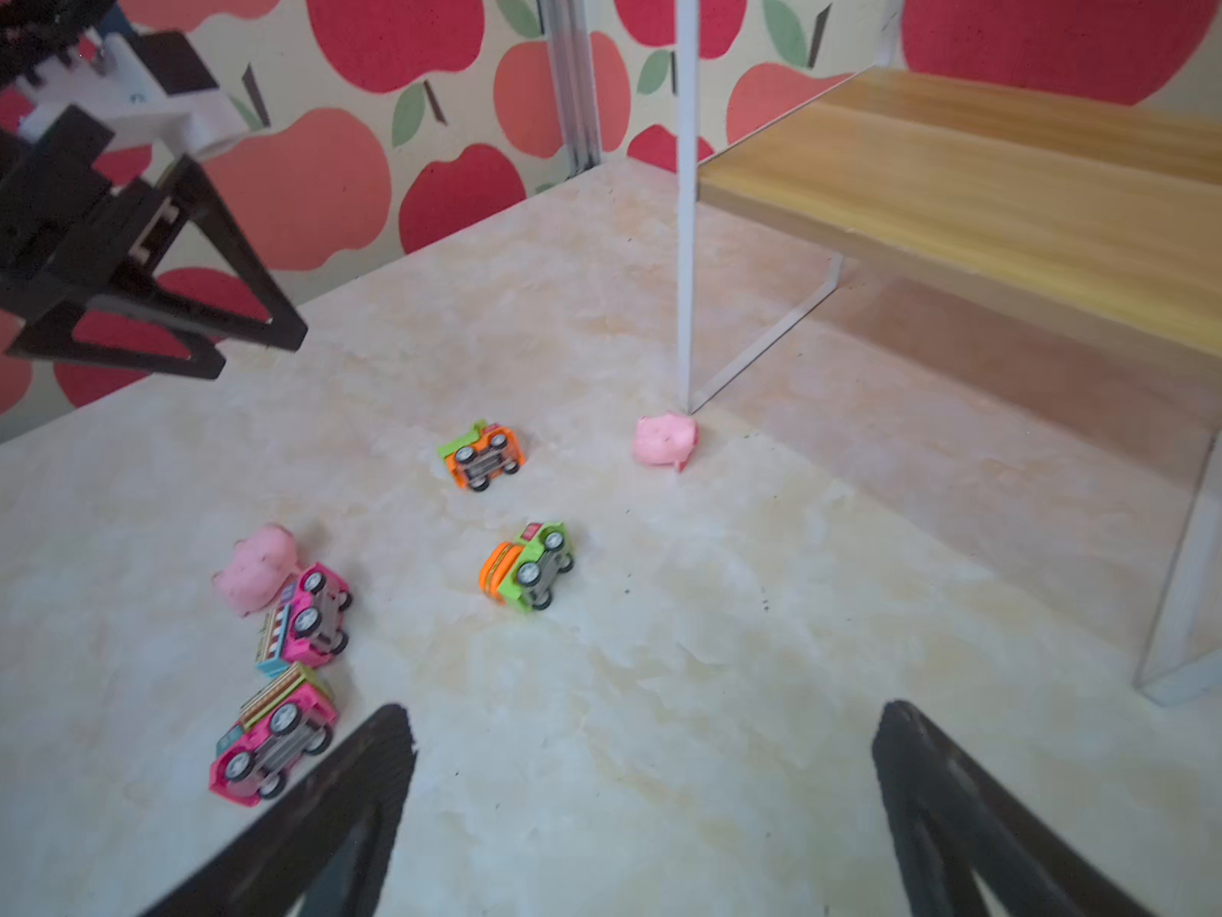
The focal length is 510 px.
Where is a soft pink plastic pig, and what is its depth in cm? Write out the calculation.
Location: (664, 444)
Endpoints: (636, 433), (695, 446)
Apparent size = √((695 - 636)² + (446 - 433)²) = 60 px
True size ≈ 4.0 cm
Distance = focal length · true size / apparent size = 510 · 4.0 / 60 = 34.0 cm
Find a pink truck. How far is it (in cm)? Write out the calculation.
Location: (287, 717)
Endpoints: (241, 708), (294, 764)
Apparent size = √((294 - 241)² + (764 - 708)²) = 77 px
True size ≈ 3.5 cm
Distance = focal length · true size / apparent size = 510 · 3.5 / 77 = 23.2 cm
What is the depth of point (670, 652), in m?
0.272
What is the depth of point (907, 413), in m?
0.367
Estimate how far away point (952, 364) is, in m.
0.395
